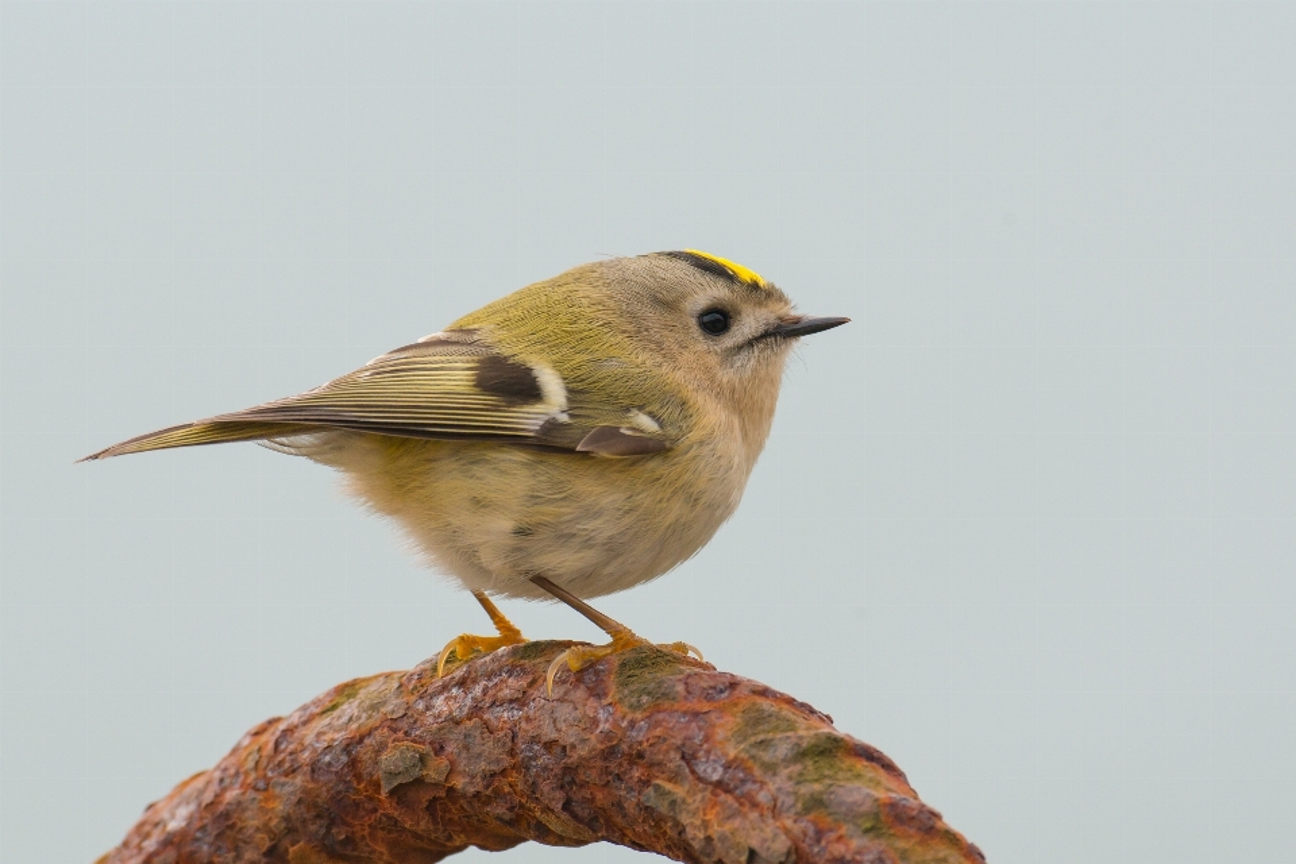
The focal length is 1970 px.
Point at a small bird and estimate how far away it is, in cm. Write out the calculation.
Pixel: (551, 434)
Endpoints: (92, 455), (848, 320)
Span in the image = sqrt((848 - 92)^2 + (455 - 320)^2) = 768 px
Physical span ≈ 8.8 cm
Distance from the camera = focal length * physical span / span in the image = 1970 * 8.8 / 768 = 22.6 cm
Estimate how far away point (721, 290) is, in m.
0.25
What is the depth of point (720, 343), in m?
0.25
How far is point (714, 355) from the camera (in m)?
0.25
